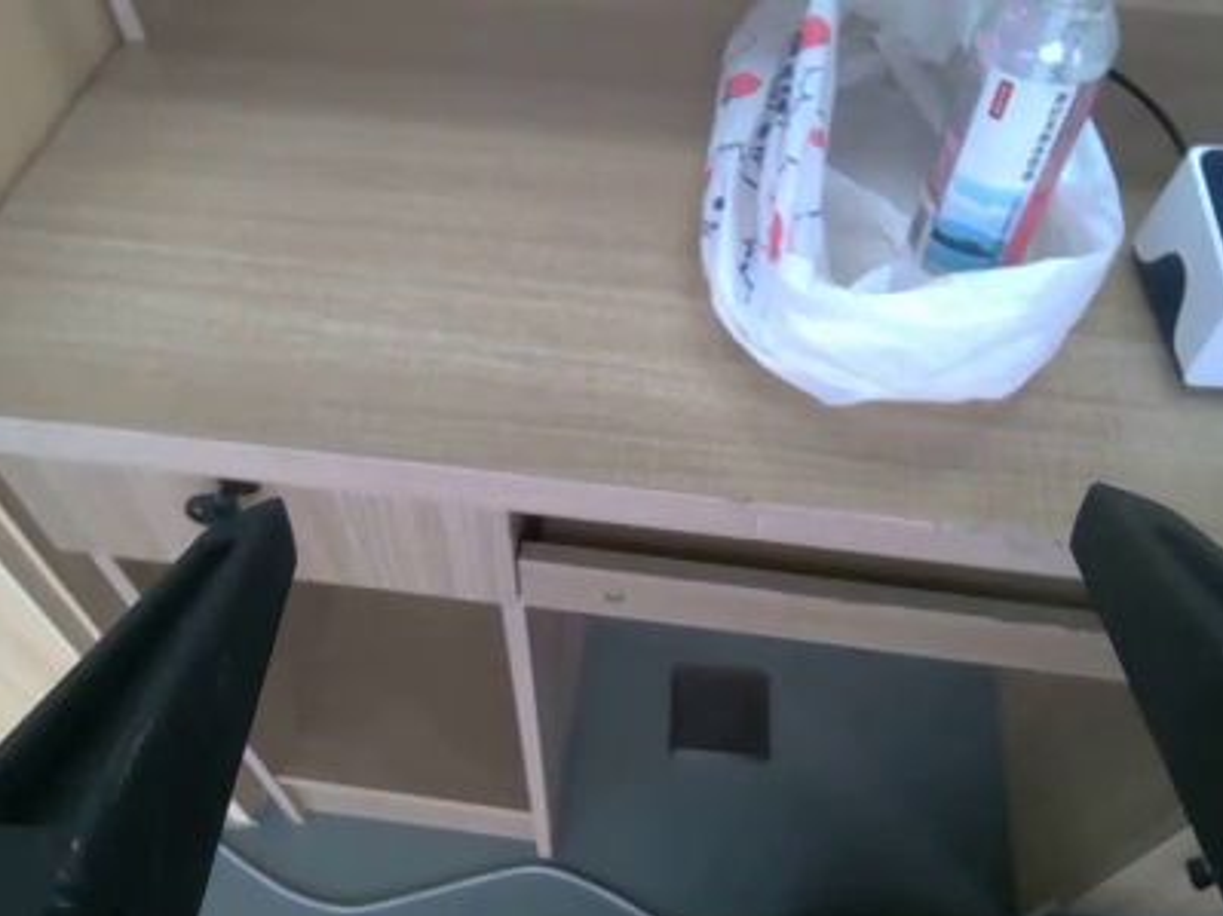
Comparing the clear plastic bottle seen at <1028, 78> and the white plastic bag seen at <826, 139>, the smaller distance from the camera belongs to the clear plastic bottle.
